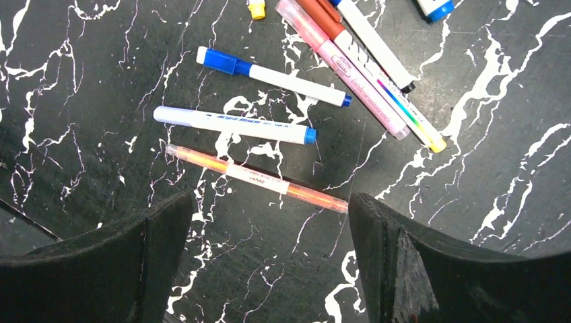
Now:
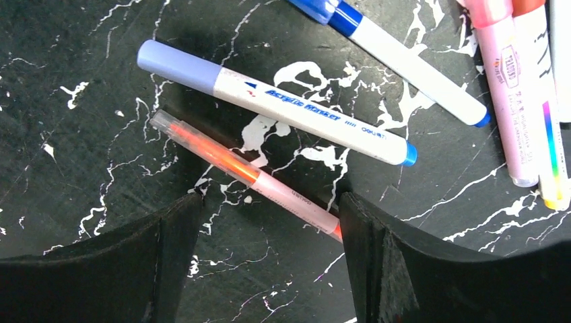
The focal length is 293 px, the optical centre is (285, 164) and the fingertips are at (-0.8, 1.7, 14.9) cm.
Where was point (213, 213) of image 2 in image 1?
[211, 204]
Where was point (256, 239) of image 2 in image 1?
[242, 220]
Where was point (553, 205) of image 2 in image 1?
[436, 149]
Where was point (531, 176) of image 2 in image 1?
[400, 129]
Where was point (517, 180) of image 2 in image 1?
[395, 135]
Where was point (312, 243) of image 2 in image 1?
[279, 218]
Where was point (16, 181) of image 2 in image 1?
[108, 202]
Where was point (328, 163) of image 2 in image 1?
[269, 154]
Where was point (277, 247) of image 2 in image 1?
[257, 225]
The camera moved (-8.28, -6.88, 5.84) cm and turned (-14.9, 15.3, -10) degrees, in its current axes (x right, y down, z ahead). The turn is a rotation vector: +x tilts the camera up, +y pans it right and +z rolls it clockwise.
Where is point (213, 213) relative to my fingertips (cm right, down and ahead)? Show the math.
In image 1: (211, 204)
Lens distortion: small
Without the rotation = (211, 204) rotated by (14.9, -15.3, 10) degrees = (119, 105)
Parallax in y = 105 - 213 = -108 px
Pixels from centre = 105 - 164 = -59 px
Depth = (focal length * move down - pixels from centre * move ahead) / parallax = (293 * (-6.88) - (-59) * 5.84) / (-108) = (-2015.84 - (-344.56)) / (-108) = -1671.28 / (-108) = 15.5 cm
Right of the camera = (x - centre x) * depth / focal length = (213 - 285) * 15.5 / 293 = -3.8 cm
Down from the camera = (y - centre y) * depth / focal length = (213 - 164) * 15.5 / 293 = 2.6 cm
From the fingertips = (right, down, depth) - fingertips = (-3.8, 2.6, 15.5) - (-0.8, 1.7, 14.9) = (-3.0, 0.9, 0.6) cm
Between the fingers? maybe
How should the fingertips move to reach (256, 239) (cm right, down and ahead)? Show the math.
In image 1: (242, 220)
Lens distortion: small
Without the rotation = (242, 220) rotated by (14.9, -15.3, 10) degrees = (155, 128)
Parallax in y = 128 - 239 = -111 px
Pixels from centre = 128 - 164 = -36 px
Depth = (focal length * move down - pixels from centre * move ahead) / parallax = (293 * (-6.88) - (-36) * 5.84) / (-111) = (-2015.84 - (-210.24)) / (-111) = -1805.6 / (-111) = 16.3 cm
Right of the camera = (x - centre x) * depth / focal length = (256 - 285) * 16.3 / 293 = -1.6 cm
Down from the camera = (y - centre y) * depth / focal length = (239 - 164) * 16.3 / 293 = 4.2 cm
From the fingertips = (right, down, depth) - fingertips = (-1.6, 4.2, 16.3) - (-0.8, 1.7, 14.9) = (-0.8, 2.5, 1.4) cm
Between the fingers? no
